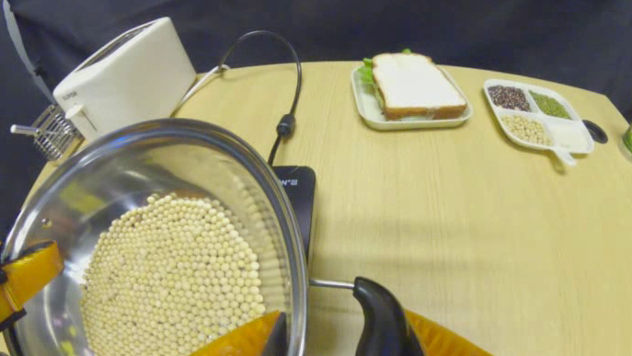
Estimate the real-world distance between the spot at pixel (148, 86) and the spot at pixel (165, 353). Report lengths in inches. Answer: Approximately 15 in.
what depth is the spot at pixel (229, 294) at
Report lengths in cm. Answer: Depth: 18 cm.
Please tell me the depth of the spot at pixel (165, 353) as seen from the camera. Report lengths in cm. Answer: Roughly 15 cm.
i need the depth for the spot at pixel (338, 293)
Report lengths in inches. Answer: Around 9 in.
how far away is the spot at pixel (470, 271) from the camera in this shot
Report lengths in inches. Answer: 9 in or so.
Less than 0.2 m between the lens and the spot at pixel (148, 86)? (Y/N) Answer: N
